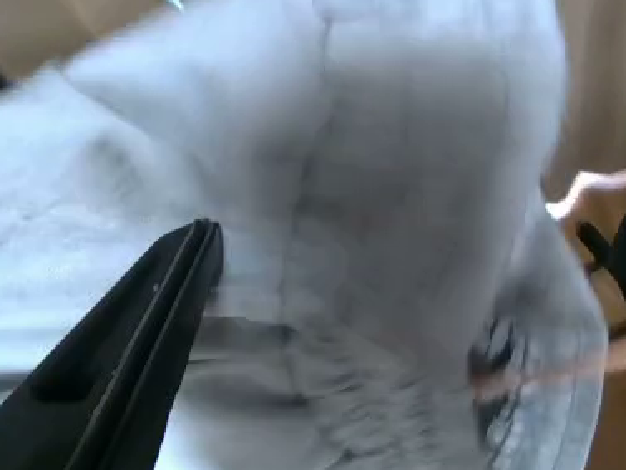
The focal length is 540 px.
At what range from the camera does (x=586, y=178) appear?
4.260 ft

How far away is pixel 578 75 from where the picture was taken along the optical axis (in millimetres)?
1030

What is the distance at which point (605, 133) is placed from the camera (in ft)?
3.907

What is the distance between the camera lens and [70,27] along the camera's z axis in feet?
2.433

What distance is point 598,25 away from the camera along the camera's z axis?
0.962m

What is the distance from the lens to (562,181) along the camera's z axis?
50.06 inches

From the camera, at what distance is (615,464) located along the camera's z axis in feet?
3.174

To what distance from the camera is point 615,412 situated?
3.333ft

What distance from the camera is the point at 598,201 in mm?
1300

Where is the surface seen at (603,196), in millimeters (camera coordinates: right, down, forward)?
(725, -98, 1303)
